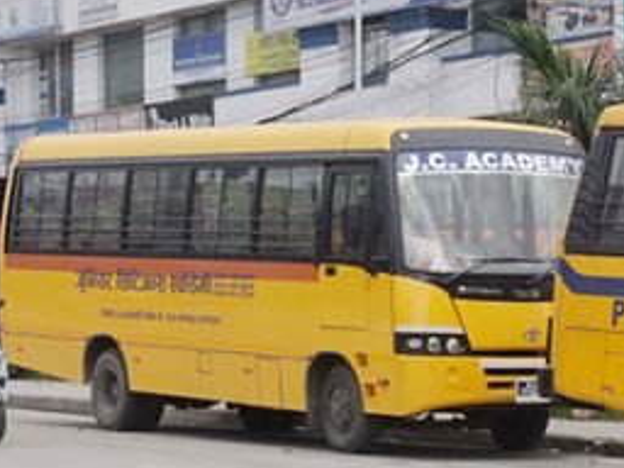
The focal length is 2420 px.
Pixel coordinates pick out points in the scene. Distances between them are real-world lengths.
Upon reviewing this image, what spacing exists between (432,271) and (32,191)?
730 centimetres

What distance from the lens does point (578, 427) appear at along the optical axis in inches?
941

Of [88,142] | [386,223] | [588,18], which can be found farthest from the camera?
[588,18]

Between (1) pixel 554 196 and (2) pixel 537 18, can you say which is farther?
(2) pixel 537 18

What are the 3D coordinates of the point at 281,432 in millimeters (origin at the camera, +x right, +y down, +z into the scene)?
(-314, 2054, 25088)

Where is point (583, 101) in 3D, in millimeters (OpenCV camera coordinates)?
(2959, -1446, 26259)

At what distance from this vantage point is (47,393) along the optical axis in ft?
105

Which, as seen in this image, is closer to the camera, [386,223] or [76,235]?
[386,223]

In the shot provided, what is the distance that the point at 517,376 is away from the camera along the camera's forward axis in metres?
20.9

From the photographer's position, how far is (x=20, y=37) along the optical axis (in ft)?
178

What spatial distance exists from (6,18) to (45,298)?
1153 inches

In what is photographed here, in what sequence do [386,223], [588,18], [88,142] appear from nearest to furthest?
[386,223] → [88,142] → [588,18]

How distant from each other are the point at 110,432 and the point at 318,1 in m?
19.9

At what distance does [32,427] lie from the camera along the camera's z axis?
992 inches

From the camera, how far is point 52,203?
26.3 m

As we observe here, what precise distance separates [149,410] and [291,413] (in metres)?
1.81

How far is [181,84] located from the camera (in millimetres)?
49508

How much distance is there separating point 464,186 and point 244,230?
2761 millimetres

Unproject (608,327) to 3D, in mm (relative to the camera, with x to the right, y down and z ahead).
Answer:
(2233, 708, 18200)

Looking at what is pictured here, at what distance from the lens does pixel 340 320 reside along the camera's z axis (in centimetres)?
2149

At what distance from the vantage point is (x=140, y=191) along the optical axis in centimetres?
2475

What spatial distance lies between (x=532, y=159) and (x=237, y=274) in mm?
3260

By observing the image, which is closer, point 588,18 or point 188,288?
point 188,288
